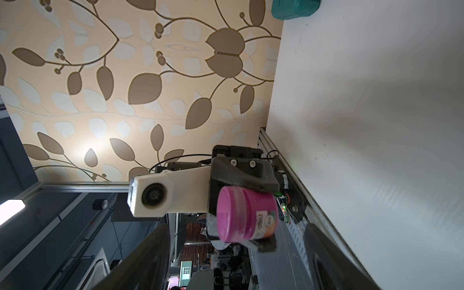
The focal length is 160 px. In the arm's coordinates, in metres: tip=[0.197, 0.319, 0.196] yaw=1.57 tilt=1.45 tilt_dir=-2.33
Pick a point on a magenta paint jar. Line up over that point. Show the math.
Magenta paint jar: at (247, 208)
Going straight down, the gripper lands at: (254, 235)
Error right in the picture ~ -0.001 m
Error up in the picture ~ 0.014 m
Picture right, in the arm's axes = (cos(yaw), sin(yaw)) = (cos(1.57), sin(1.57)) = (0.001, 1.000)
Picture up, in the arm's axes = (-sin(yaw), cos(yaw)) = (-1.000, 0.001)
Move = error right * picture right + error up * picture up = -0.001 * (0.001, 1.000) + 0.014 * (-1.000, 0.001) = (-0.014, -0.001) m
New position = tip + move = (0.197, 0.319) + (-0.014, -0.001) = (0.183, 0.318) m
Distance to move = sqrt((-0.014)**2 + (-0.001)**2) = 0.014 m
Lined up before moving (within 0.02 m)? 0.014 < 0.02, so yes
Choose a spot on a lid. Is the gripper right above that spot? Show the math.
Lid: at (231, 212)
Going straight down, the gripper lands at: (254, 235)
Error right in the picture ~ -0.001 m
Error up in the picture ~ 0.012 m
Picture right, in the arm's axes = (cos(yaw), sin(yaw)) = (cos(1.57), sin(1.57)) = (0.001, 1.000)
Picture up, in the arm's axes = (-sin(yaw), cos(yaw)) = (-1.000, 0.001)
Move = error right * picture right + error up * picture up = -0.001 * (0.001, 1.000) + 0.012 * (-1.000, 0.001) = (-0.012, -0.001) m
New position = tip + move = (0.197, 0.319) + (-0.012, -0.001) = (0.185, 0.318) m
Distance to move = sqrt((-0.012)**2 + (-0.001)**2) = 0.012 m
Lined up (within 0.02 m)? 0.012 < 0.02, so yes
